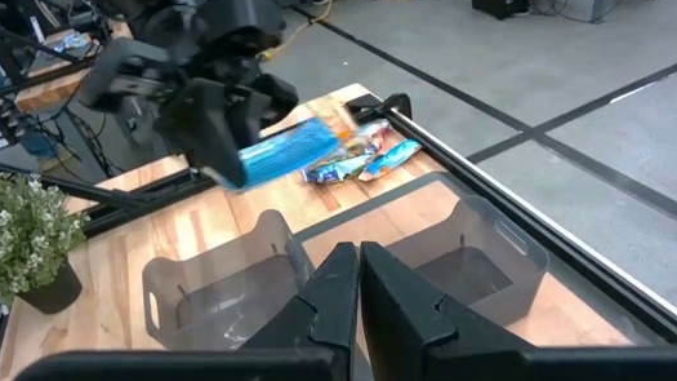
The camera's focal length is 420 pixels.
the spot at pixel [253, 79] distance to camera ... 0.35 m
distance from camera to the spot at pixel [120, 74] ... 0.26 m
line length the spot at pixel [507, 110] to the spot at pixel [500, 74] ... 0.46 m
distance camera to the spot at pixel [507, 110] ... 2.36 m
